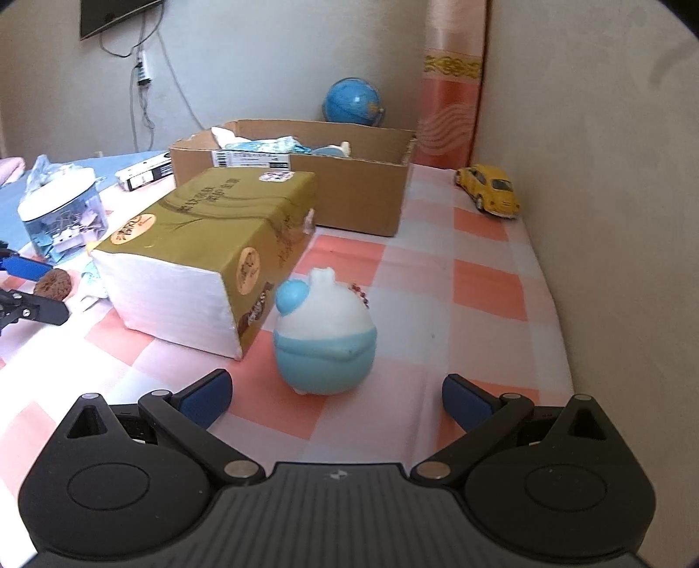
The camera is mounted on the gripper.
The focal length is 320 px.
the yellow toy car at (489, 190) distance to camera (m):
0.305
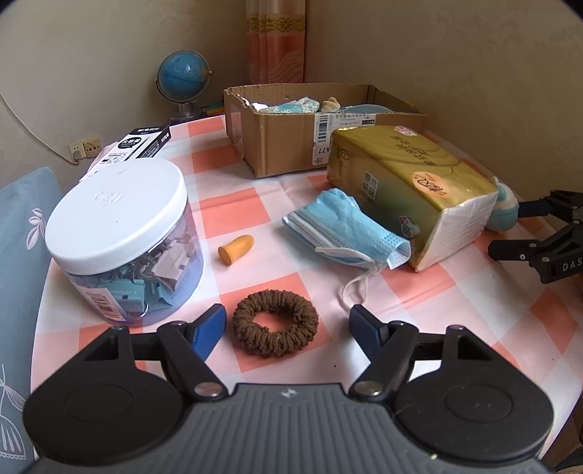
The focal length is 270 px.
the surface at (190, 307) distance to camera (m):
0.165
